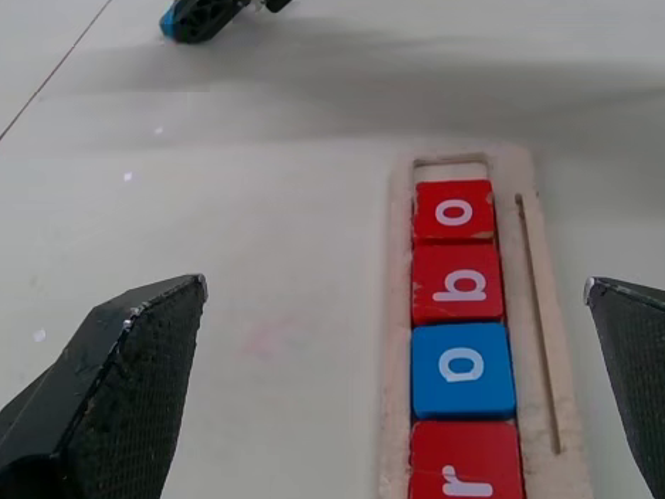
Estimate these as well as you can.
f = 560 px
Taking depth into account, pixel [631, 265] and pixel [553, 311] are 37 mm apart.
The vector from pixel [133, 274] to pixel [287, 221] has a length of 66 mm.
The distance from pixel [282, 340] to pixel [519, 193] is 111 mm.
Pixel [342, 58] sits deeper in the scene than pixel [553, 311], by 119 mm.
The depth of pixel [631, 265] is 196 mm.
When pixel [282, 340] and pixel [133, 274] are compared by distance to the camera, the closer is pixel [282, 340].
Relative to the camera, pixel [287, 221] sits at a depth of 235 mm.
